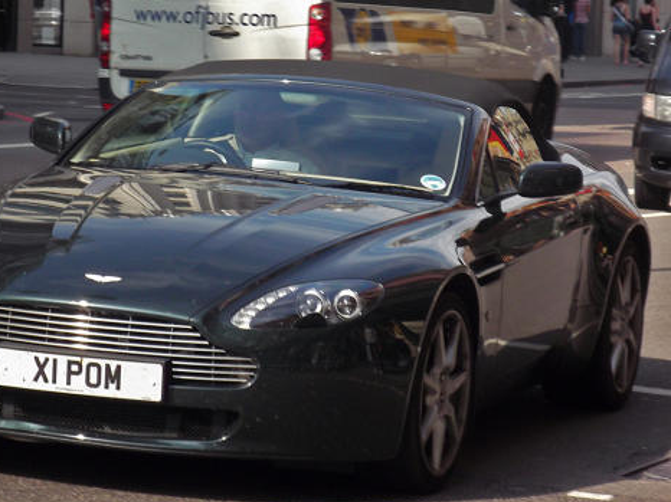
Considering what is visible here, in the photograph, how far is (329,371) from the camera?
508 centimetres

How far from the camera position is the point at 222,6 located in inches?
547

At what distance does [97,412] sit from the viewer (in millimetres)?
5096

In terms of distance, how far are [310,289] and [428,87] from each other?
72.6 inches

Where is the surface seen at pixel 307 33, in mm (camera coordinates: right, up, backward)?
(-213, 1649, -13800)

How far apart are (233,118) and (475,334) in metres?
1.31

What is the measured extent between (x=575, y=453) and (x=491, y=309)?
66cm

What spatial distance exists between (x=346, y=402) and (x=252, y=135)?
61.7 inches

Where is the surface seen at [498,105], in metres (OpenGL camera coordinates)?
(0.62, 0.55, -6.91)

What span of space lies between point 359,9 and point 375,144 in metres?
8.16

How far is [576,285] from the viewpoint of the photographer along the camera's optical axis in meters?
6.76

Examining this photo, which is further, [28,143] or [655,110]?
[28,143]

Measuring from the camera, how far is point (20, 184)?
612 cm

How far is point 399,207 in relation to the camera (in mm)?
5951

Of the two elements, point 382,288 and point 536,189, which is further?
point 536,189

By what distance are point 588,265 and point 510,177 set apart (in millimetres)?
490

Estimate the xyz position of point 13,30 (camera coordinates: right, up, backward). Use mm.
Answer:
(-6677, 4571, -37616)

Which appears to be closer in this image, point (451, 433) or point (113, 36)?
point (451, 433)

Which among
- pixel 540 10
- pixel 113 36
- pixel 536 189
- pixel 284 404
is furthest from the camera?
pixel 540 10

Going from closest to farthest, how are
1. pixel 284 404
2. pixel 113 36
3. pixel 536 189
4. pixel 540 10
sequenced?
pixel 284 404, pixel 536 189, pixel 113 36, pixel 540 10

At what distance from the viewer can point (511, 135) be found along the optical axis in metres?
6.91

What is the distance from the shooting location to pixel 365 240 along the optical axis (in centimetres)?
548

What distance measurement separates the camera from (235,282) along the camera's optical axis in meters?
5.14
